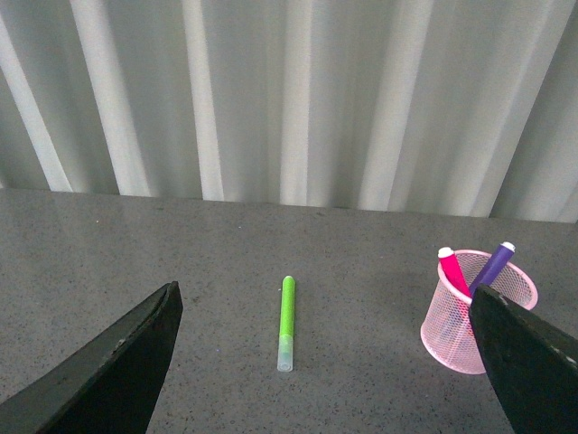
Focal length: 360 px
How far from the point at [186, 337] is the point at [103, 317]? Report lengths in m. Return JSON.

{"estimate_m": 0.107}

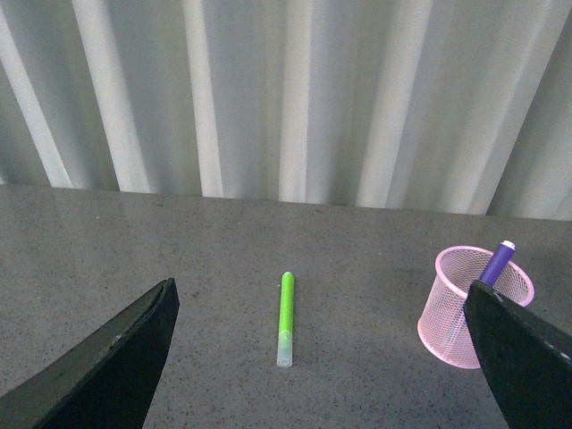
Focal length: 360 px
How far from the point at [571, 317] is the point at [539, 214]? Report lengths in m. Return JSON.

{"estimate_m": 0.273}

